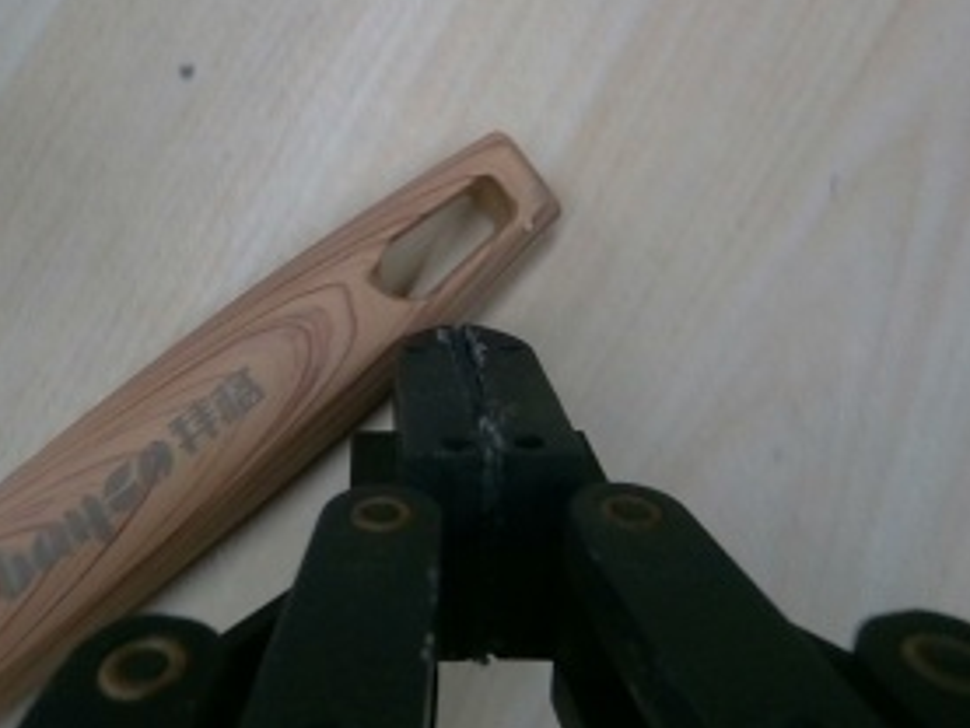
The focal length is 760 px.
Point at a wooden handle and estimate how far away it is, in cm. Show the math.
Pixel: (187, 449)
Edges: (103, 405), (209, 540)
Span in pixels = sqrt((209 - 103)^2 + (540 - 405)^2) = 172 px
Actual span: about 2.3 cm
Distance = focal length * actual span / span in pixels = 760 * 2.3 / 172 = 10.2 cm
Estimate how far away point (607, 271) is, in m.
0.119
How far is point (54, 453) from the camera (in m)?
0.100
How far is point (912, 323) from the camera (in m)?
0.119
